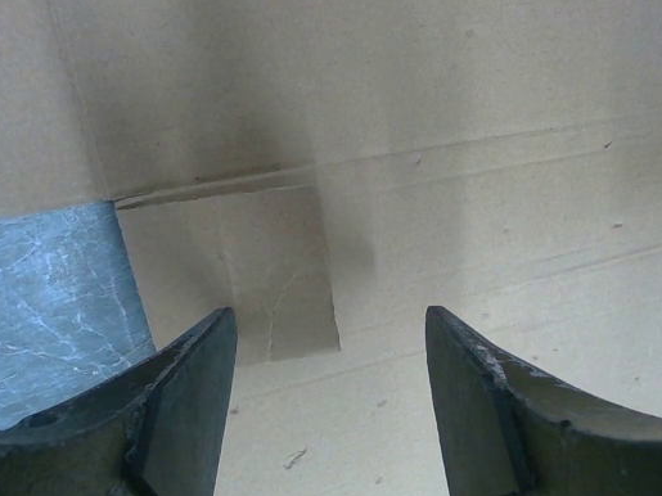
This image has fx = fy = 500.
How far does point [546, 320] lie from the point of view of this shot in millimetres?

205 mm

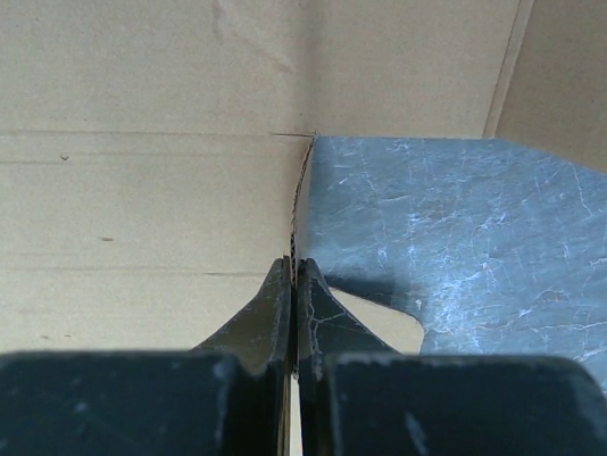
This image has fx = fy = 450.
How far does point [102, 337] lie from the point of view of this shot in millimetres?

197 mm

